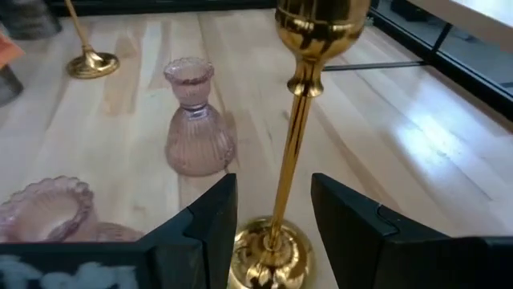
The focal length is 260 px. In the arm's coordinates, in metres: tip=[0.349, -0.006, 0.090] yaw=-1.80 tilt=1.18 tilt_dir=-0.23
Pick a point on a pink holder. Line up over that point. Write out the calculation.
Pink holder: pixel (196, 128)
Going straight down, the gripper lands at: (280, 187)
Error right in the image ≈ -0.062 m
Error up in the image ≈ 0.109 m
Image right, in the arm's axes = (cos(yaw), sin(yaw)) = (cos(-1.80), sin(-1.80)) = (-0.227, -0.974)
Image up, in the arm's axes = (-sin(yaw), cos(yaw)) = (0.974, -0.227)
Move = error right · image right + error up · image up = -0.062 · (-0.227, -0.974) + 0.109 · (0.974, -0.227) = (0.120, 0.036) m
Target = tip + move = (0.349, -0.006) + (0.120, 0.036) = (0.469, 0.030) m
Distance to move = √(0.120² + 0.036²) = 0.125 m
Lined up before moving (within 0.02 m)? 0.125 ≥ 0.02, so no
